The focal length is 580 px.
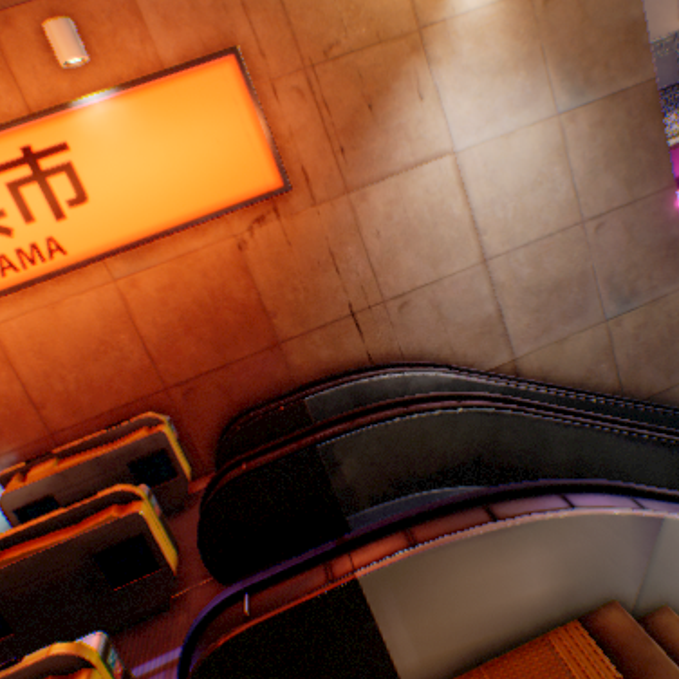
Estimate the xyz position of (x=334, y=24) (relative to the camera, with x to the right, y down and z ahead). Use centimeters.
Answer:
(-4, -372, 671)

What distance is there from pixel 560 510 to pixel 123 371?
5.53 metres

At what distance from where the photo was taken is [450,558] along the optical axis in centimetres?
355

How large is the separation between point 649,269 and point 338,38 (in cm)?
540

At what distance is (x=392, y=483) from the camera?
5575mm

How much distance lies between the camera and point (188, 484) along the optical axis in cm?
713

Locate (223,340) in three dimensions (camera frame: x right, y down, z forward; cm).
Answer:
(-146, 0, 744)

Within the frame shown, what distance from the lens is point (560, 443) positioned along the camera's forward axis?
5.79 metres

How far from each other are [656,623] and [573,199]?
559 centimetres

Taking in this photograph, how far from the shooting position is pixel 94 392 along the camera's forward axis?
24.1 ft

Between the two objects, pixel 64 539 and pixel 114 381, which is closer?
pixel 64 539

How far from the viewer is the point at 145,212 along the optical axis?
264 inches

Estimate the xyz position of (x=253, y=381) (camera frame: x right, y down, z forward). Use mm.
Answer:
(-1103, 543, 7642)

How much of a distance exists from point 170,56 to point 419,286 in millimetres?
4045

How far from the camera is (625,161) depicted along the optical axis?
774 cm

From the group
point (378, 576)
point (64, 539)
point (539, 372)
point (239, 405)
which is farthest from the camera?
point (539, 372)

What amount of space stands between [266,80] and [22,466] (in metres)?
5.33

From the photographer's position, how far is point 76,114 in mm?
6348

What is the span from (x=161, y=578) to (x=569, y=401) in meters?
5.62

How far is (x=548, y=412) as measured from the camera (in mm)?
5723

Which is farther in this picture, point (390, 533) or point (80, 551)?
point (80, 551)

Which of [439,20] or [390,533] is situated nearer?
[390,533]

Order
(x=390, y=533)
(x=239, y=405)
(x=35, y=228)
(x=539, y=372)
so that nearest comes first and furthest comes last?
(x=390, y=533), (x=35, y=228), (x=239, y=405), (x=539, y=372)
